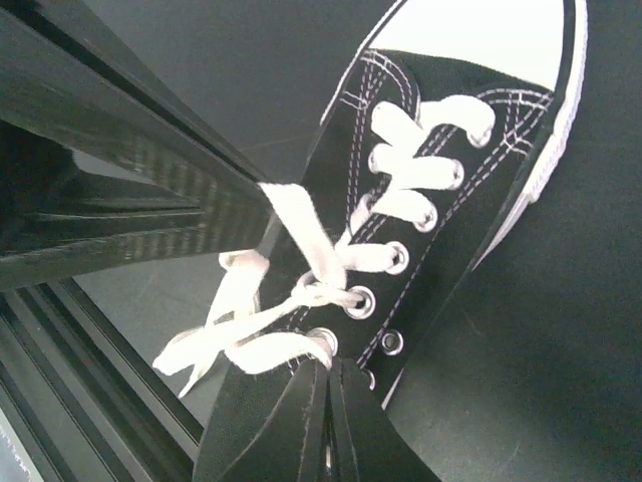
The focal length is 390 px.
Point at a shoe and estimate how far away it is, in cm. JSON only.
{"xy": [446, 119], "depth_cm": 12.2}
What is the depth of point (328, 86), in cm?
19.8
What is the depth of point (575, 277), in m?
0.14
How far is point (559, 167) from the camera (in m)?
0.15
